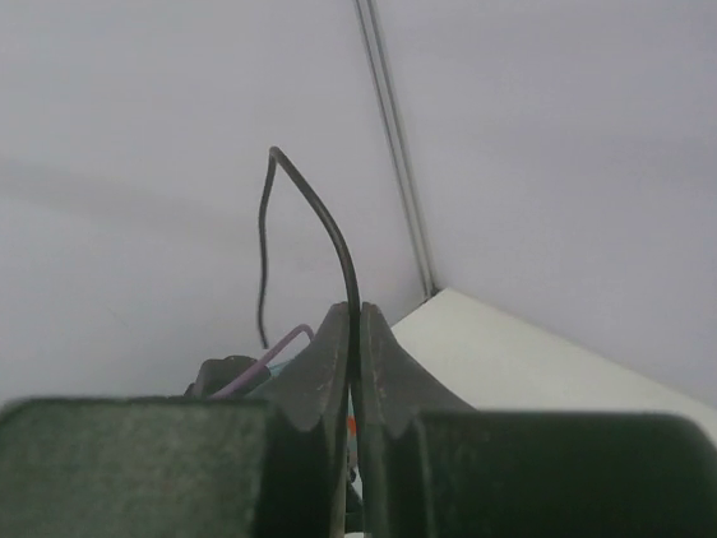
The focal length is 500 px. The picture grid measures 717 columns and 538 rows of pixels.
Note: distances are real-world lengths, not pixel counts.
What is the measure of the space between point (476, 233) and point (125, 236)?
62.4 centimetres

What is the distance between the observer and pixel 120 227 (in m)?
0.77

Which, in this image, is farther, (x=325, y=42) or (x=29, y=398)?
(x=325, y=42)

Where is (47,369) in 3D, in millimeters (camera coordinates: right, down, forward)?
(-484, 156, 770)

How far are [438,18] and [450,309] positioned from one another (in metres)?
0.58

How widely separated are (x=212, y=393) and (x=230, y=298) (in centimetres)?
44.4

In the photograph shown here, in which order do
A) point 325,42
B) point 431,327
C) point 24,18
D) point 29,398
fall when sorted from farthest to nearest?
point 431,327 > point 325,42 > point 29,398 > point 24,18

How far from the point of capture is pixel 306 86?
86.5cm

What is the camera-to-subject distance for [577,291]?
0.83 metres

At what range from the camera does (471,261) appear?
40.46 inches

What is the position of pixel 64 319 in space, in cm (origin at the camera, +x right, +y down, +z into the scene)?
(-45.3, 7.8, 76.1)

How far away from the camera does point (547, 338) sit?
93.5 centimetres

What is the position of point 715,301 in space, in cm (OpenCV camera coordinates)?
(46.6, 4.3, 64.6)

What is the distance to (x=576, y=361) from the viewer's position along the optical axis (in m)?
0.87

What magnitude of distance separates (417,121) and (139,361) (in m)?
0.66

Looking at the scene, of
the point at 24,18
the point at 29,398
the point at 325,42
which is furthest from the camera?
the point at 325,42

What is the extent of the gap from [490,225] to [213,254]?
1.647ft

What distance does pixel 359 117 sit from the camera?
3.096ft

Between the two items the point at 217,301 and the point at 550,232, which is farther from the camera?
the point at 217,301

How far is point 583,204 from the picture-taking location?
734 mm

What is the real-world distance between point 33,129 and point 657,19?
0.78m

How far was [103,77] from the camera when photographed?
2.264 feet

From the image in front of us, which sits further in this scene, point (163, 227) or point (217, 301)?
point (217, 301)
